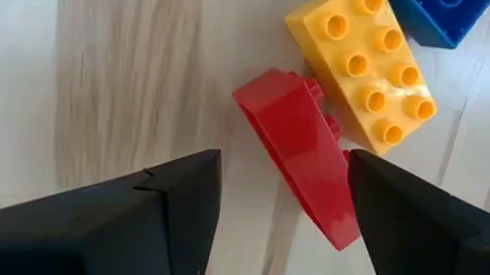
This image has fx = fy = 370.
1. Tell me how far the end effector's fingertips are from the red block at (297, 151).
Approx. 1.3 centimetres.
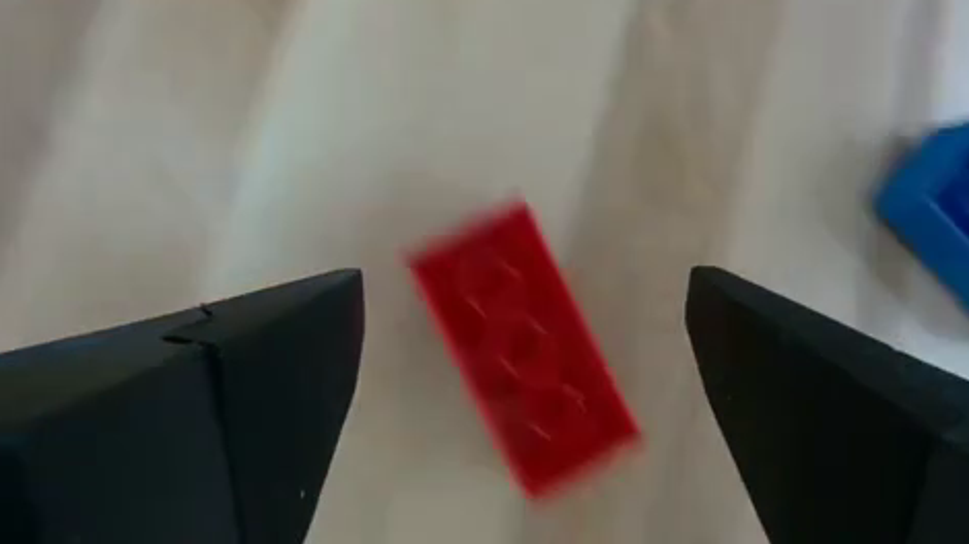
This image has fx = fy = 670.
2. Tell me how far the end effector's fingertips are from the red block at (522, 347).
Approx. 5.0 centimetres.
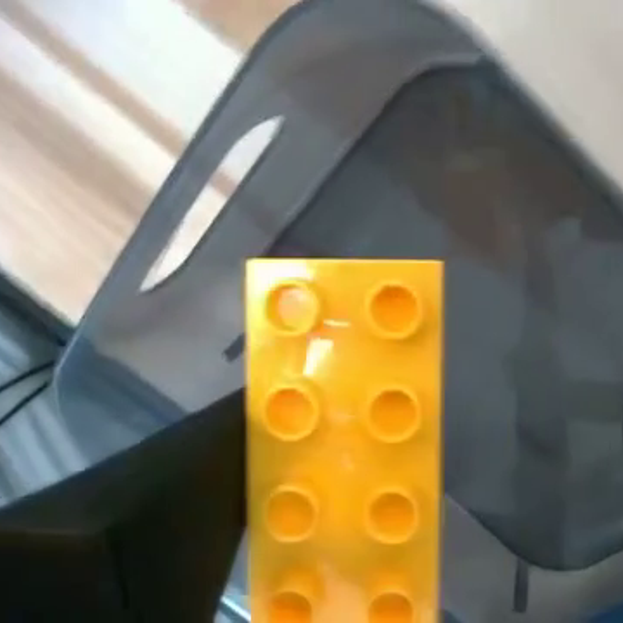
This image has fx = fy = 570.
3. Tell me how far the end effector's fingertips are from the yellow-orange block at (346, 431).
Approx. 2.8 centimetres.
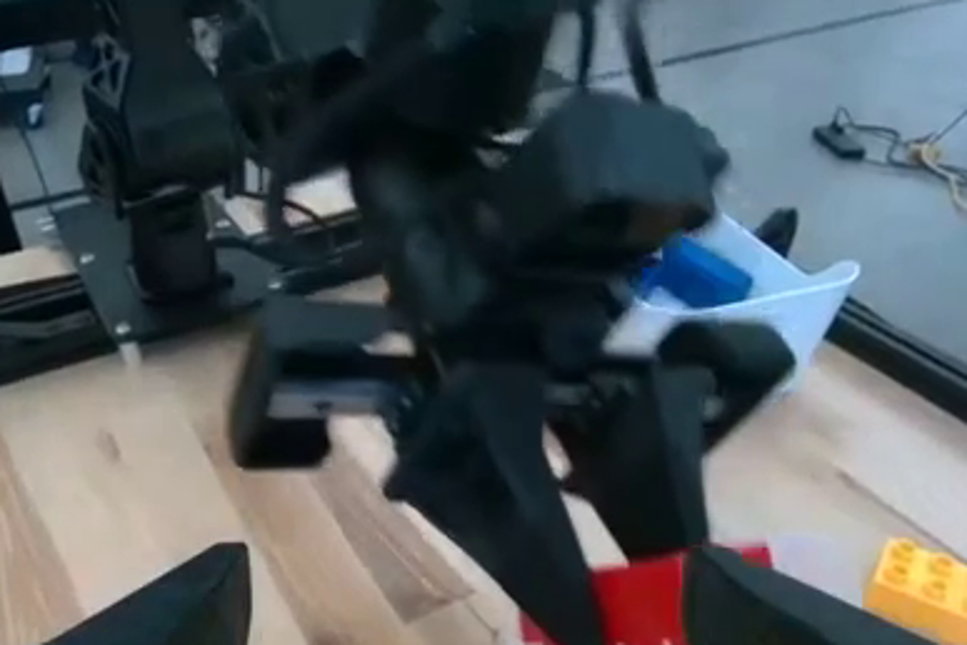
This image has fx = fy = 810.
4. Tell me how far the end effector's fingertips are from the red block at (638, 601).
Approx. 10.4 centimetres.
